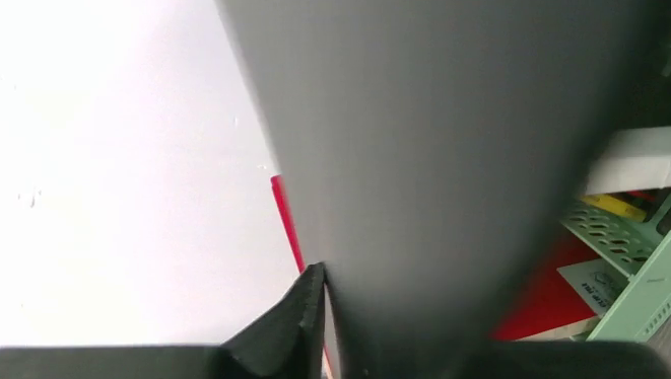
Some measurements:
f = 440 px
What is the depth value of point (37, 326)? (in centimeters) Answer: Roughly 59.9 cm.
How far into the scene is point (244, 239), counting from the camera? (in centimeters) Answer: Roughly 65.0 cm.
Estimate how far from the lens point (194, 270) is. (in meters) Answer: Roughly 0.645 m.
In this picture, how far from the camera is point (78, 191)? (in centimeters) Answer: Roughly 54.4 cm.
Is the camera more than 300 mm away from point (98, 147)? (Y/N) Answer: Y.
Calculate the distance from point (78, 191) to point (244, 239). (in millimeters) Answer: Roughly 223 mm.
